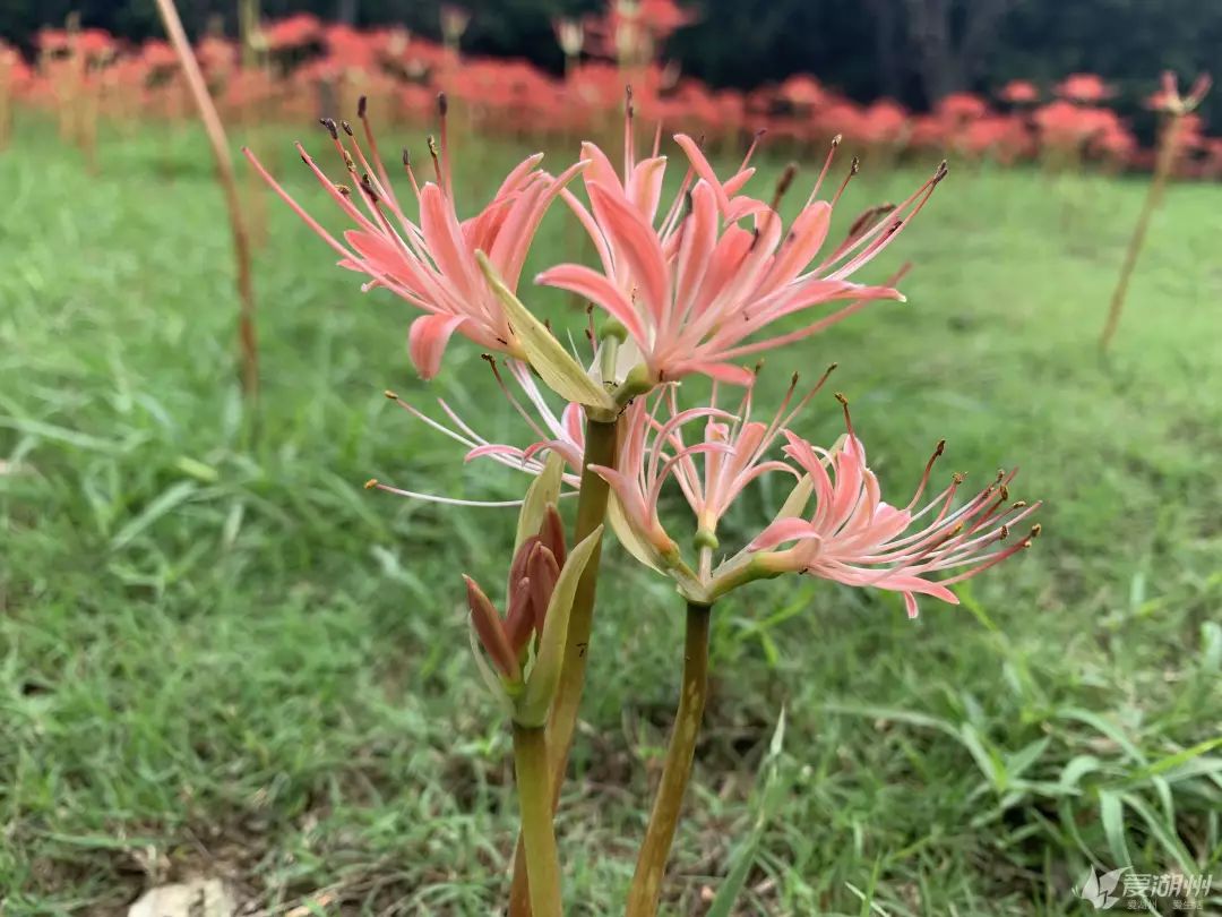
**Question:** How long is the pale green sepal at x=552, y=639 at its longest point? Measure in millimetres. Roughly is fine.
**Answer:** 45 millimeters

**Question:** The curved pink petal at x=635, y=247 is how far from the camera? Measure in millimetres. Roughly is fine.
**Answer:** 256 millimeters

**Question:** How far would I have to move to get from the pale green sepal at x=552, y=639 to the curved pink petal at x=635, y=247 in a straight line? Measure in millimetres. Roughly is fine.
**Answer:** 84 millimeters

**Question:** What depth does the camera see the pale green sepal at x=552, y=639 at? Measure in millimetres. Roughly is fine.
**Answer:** 273 millimeters

